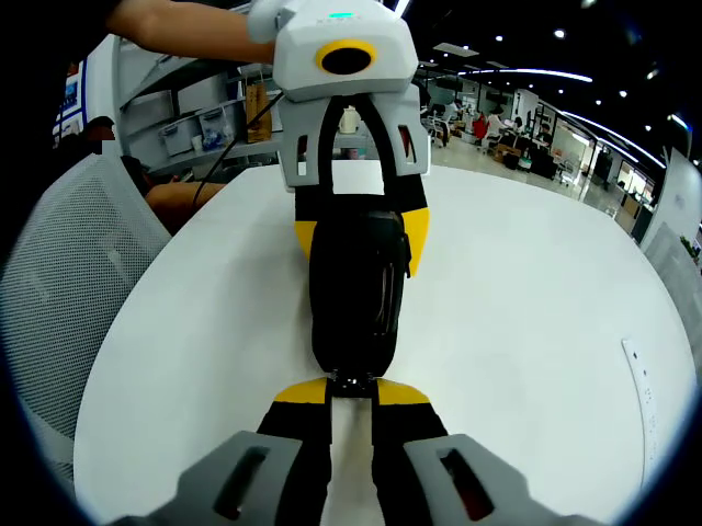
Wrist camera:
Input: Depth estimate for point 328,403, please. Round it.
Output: Relative to the camera, point 328,403 sits at a depth of 8 cm.
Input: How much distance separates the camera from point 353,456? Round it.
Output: The depth at point 353,456 is 10 cm.
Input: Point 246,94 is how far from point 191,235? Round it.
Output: distance from point 191,235 to point 246,94 is roughly 88 cm
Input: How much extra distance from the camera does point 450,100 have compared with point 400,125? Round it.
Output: From the camera, point 450,100 is more distant than point 400,125 by 387 cm.
